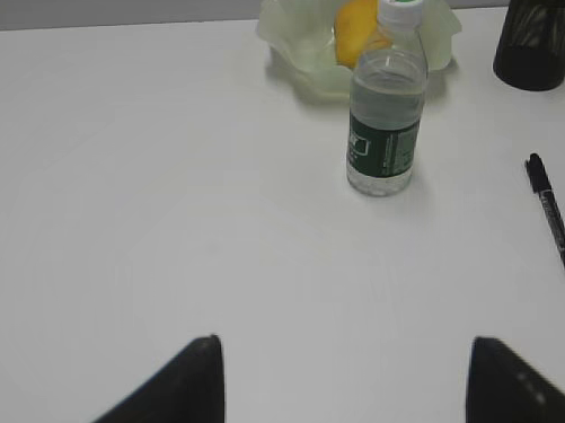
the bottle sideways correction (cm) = right 3.8
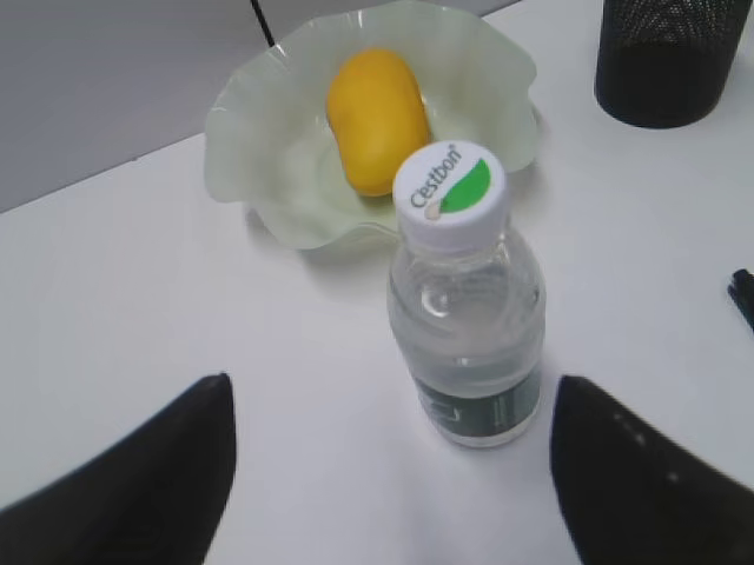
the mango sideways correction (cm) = left 0.6
